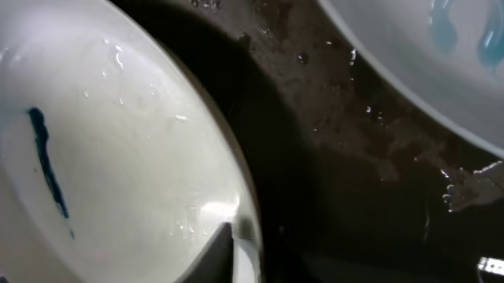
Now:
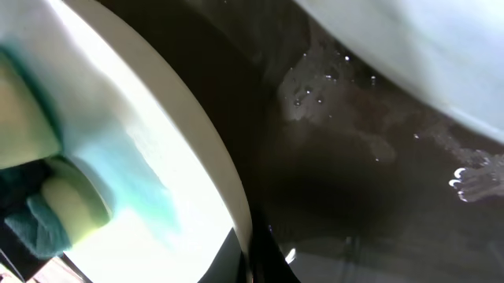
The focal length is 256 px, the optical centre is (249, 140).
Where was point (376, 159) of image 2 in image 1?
[381, 179]
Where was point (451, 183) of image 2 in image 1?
[443, 197]
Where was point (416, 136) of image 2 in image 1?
[415, 159]
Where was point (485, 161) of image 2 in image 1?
[466, 178]
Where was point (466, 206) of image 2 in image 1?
[454, 216]
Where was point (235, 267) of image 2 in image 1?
on the gripper
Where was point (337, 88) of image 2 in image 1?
[352, 119]
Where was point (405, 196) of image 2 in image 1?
[406, 210]
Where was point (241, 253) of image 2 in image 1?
on the gripper
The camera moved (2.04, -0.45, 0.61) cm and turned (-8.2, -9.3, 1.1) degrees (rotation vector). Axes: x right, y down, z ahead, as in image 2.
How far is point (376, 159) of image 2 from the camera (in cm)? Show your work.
Same point in image 1: (381, 179)
Lens distortion: small
With the camera's turn undone = (381, 179) rotated by (8.2, 9.3, -1.1) degrees = (437, 141)
Shift in x = 437 - 376 = 61 px
Pixels from centre = 437 - 249 = 188 px
Depth = (focal length × move right - pixels from centre × move ahead) / shift = (256 × 2.04 - 188 × 0.61) / 61 = (522.24 - 114.68) / 61 = 407.56 / 61 = 6.7 cm
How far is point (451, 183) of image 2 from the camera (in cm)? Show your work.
Same point in image 1: (443, 197)
Lens distortion: small
With the camera's turn undone = (443, 197) rotated by (8.2, 9.3, -1.1) degrees = (513, 161)
Shift in x = 513 - 451 = 62 px
Pixels from centre = 513 - 249 = 264 px
Depth = (focal length × move right - pixels from centre × move ahead) / shift = (256 × 2.04 - 264 × 0.61) / 62 = (522.24 - 161.04) / 62 = 361.2 / 62 = 5.8 cm
